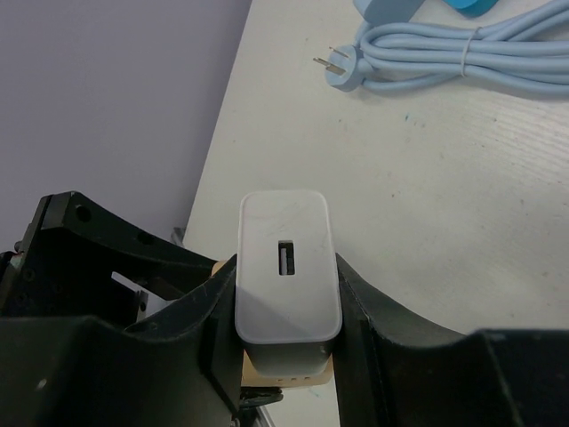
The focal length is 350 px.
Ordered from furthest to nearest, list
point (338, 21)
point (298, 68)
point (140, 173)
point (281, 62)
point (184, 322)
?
point (140, 173) > point (281, 62) > point (298, 68) > point (338, 21) > point (184, 322)

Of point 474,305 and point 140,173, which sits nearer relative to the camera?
point 474,305

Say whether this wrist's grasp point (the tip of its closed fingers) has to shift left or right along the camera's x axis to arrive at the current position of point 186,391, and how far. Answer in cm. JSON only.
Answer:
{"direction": "left", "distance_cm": 1.8}

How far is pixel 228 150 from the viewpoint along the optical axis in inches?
20.94

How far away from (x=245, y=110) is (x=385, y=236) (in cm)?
30.5

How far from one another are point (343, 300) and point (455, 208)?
0.177 m

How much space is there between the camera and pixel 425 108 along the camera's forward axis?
26.7cm

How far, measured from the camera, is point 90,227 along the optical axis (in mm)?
163

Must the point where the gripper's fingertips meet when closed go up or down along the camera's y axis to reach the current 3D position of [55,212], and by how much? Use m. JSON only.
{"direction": "up", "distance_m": 0.021}

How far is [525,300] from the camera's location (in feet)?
0.667

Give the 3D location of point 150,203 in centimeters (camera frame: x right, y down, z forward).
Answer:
(-25.2, -2.8, 62.2)

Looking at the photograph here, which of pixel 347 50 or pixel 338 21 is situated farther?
pixel 338 21

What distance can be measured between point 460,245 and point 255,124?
32.3 centimetres

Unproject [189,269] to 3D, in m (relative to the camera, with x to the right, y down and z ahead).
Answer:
(-0.056, 0.028, 0.191)

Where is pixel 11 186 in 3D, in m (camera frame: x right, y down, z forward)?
(-0.409, -0.048, 0.504)

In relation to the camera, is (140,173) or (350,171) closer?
(350,171)

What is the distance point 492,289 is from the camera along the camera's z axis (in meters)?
0.219

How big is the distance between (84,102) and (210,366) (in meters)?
0.544

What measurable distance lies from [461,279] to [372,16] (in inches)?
8.25

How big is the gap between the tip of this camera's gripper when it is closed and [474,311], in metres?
0.149

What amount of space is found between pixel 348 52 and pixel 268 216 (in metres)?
0.217

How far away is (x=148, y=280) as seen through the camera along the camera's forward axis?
0.640ft

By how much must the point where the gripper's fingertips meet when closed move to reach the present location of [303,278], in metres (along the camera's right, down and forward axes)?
(0.005, 0.000, -0.044)

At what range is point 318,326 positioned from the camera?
0.322ft

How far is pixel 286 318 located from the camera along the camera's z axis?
3.91 inches

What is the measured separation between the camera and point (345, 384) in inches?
3.68

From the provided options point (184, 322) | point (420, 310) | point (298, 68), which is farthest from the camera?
point (298, 68)
